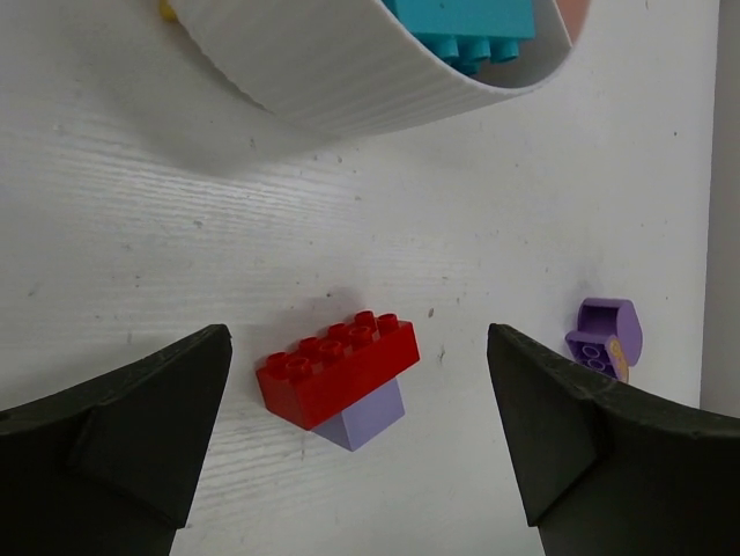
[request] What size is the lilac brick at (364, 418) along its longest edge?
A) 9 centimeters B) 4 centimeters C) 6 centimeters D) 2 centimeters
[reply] B) 4 centimeters
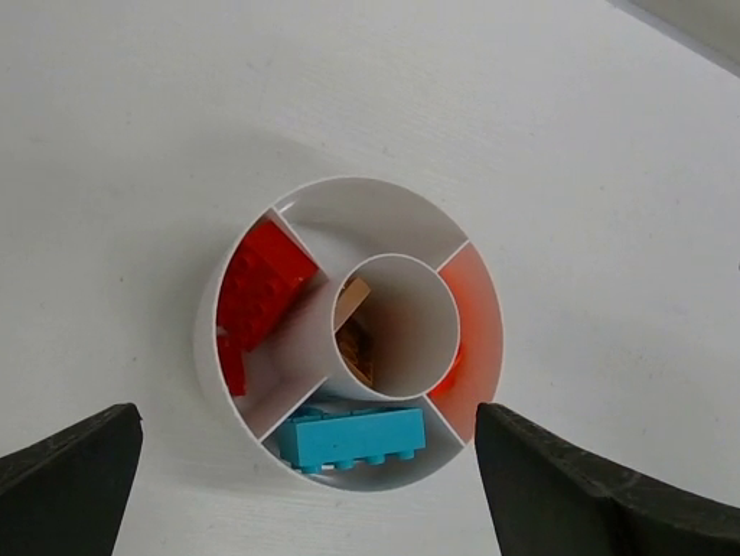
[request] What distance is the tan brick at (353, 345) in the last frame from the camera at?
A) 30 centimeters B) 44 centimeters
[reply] A) 30 centimeters
